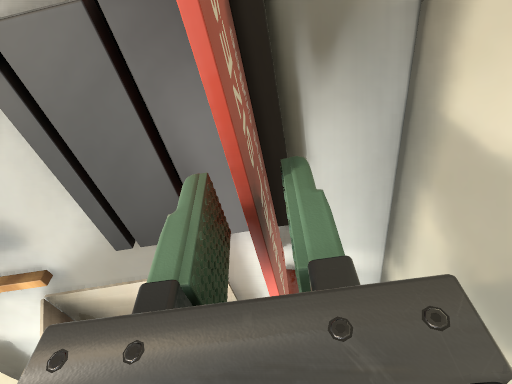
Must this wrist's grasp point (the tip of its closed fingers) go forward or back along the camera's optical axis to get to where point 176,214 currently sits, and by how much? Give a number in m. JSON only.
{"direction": "back", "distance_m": 0.028}

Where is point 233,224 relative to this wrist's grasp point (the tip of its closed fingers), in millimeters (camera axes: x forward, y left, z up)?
(88, 15, -21)

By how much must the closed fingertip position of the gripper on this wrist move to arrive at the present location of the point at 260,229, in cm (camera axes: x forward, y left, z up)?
(-1.6, -0.3, -1.1)

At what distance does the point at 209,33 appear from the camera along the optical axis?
0.235 ft

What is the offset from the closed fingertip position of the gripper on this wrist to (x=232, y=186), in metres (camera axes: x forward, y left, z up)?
(0.064, 0.014, 0.007)

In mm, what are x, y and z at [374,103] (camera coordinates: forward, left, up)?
(179, -72, 53)

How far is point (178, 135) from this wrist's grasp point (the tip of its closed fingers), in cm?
6.8

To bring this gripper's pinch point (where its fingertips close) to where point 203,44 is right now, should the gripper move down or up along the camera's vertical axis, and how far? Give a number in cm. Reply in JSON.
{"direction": "up", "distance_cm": 3.9}

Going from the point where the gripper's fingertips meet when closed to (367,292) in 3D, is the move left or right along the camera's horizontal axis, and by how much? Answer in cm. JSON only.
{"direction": "right", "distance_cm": 2.5}

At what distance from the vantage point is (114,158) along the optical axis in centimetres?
17.9

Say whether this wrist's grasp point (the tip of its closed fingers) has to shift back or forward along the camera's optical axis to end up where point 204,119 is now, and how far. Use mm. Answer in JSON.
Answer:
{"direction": "forward", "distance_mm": 32}

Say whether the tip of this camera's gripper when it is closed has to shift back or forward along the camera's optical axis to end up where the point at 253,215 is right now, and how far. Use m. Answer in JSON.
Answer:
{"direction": "back", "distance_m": 0.021}

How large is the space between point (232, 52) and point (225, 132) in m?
0.046

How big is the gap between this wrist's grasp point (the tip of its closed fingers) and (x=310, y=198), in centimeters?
4.0

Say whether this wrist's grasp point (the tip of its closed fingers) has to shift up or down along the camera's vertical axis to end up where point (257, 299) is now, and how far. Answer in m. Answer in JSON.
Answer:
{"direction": "down", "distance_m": 0.021}

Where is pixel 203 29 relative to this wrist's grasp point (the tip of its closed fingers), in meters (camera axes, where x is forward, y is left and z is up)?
(-0.062, 0.011, 0.041)

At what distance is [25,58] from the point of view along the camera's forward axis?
141 mm

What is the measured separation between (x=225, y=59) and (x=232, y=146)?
0.027 metres

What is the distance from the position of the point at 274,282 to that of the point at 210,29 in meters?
0.108

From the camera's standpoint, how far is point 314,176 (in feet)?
0.704
